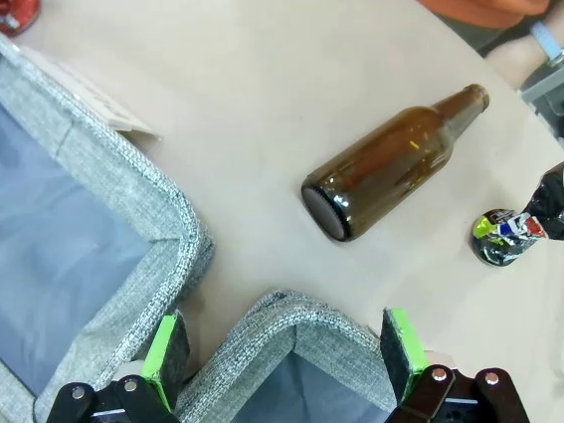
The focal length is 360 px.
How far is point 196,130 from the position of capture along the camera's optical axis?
0.876 feet

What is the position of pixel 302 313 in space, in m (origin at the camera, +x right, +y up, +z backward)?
(0.010, -0.048, -0.165)

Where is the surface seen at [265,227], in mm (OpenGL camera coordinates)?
(-12, -12, -263)

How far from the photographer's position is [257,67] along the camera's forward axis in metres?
0.284

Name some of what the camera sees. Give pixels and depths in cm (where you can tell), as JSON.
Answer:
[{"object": "brown glass bottle", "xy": [389, 164]}, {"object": "silver-and-dark crushed can", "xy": [553, 213], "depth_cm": 20.0}]

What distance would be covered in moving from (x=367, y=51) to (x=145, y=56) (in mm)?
197

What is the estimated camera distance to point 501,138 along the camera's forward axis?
31.6 cm

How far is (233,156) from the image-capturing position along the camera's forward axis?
0.268m

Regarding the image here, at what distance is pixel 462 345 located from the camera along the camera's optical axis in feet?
0.897

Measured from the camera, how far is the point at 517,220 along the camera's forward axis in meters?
0.246

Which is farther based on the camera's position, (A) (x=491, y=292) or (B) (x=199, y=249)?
(A) (x=491, y=292)

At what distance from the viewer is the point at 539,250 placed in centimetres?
30.3

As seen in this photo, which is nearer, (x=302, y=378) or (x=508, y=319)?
(x=302, y=378)

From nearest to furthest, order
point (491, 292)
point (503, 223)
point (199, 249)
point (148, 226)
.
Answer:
point (199, 249) < point (148, 226) < point (503, 223) < point (491, 292)

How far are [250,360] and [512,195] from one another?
29.8cm

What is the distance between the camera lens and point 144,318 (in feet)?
0.480

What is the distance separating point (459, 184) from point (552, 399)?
0.275 metres

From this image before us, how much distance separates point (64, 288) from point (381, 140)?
0.251 metres
